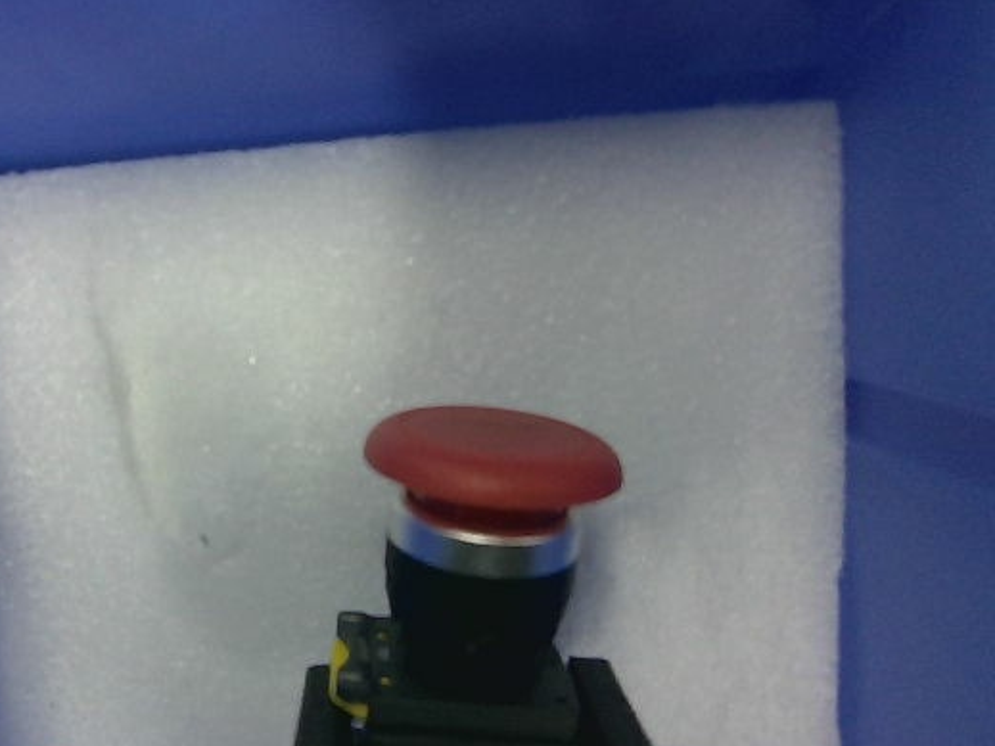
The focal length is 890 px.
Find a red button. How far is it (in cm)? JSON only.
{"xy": [464, 461], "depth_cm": 12.3}
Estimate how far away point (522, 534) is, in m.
0.125
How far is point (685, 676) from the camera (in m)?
0.174
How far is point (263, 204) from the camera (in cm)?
15.5
